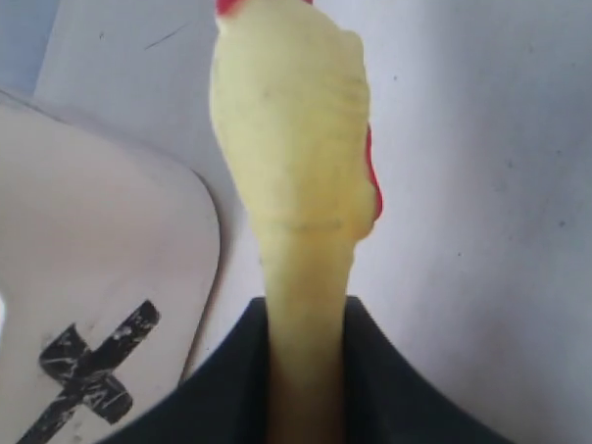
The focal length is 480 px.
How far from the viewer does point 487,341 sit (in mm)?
151

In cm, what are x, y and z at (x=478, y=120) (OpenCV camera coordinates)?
(6.0, -3.4, 15.7)

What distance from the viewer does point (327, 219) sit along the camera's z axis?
9.9cm

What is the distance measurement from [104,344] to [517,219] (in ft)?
0.48

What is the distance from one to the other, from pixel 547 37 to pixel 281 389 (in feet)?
0.42

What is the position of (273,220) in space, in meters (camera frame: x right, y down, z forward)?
(-0.005, 0.000, 0.099)

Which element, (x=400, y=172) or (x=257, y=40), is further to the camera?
(x=400, y=172)

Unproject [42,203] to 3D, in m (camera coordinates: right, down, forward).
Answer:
(-0.077, -0.006, 0.148)

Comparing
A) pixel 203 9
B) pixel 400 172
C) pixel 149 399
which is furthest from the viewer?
pixel 203 9

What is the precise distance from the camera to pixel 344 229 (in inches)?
3.99

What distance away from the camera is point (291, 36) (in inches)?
3.78

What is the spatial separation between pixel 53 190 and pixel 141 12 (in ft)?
0.59

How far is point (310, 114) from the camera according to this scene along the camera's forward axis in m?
0.10

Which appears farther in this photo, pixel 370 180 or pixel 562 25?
pixel 562 25

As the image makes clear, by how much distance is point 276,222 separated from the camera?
0.10m

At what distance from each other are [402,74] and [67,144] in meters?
0.12

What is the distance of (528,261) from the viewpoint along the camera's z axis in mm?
145

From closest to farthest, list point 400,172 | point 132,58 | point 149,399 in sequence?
1. point 400,172
2. point 149,399
3. point 132,58

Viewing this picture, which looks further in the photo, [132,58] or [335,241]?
[132,58]

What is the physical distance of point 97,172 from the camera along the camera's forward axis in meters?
0.17

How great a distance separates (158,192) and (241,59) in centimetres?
10.4

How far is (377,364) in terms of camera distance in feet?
0.28
